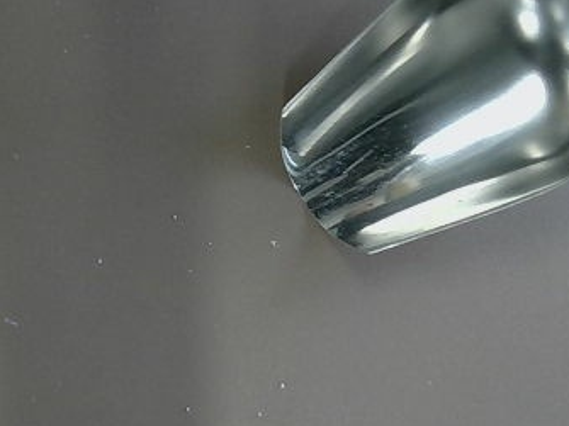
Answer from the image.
pixel 559,379 range from camera: 0.34 metres
pixel 292,302 camera range: 0.34 metres
pixel 199,374 observed depth: 0.35 metres
the shiny scoop at pixel 471,107 distance from viewpoint: 0.31 metres
pixel 474,348 depth from viewpoint: 0.34 metres
measured distance pixel 194,425 to the shiny scoop at pixel 471,107: 0.18 metres
pixel 170,150 observed depth: 0.34 metres
